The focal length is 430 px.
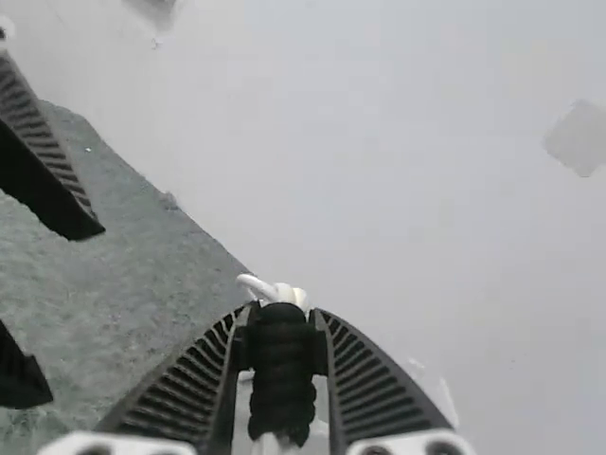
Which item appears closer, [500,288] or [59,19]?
[500,288]

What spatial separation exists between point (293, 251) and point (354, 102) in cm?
19.1

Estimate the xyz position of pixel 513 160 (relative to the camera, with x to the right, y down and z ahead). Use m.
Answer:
(0.207, -0.061, 0.415)

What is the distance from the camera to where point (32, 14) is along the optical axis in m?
0.681

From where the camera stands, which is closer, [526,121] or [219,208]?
[526,121]

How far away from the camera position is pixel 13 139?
0.137m

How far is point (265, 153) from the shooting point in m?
0.536

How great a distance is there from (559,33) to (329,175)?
0.848 ft

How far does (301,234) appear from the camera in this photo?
52.8cm

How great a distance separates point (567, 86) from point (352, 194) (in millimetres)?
228

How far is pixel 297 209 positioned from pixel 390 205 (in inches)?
4.55

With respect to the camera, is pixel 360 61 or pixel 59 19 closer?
pixel 360 61

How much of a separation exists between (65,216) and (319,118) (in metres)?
0.383

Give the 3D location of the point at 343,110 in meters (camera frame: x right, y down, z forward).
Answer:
(0.052, -0.130, 0.489)

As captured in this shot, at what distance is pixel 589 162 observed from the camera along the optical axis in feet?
1.277

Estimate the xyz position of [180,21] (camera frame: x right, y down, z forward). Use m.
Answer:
(-0.153, -0.265, 0.564)

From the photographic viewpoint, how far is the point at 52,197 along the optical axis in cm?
15.1

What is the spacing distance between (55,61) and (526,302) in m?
0.731

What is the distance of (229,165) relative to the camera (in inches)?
22.10

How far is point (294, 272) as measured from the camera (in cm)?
53.7

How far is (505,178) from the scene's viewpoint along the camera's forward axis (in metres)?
0.418
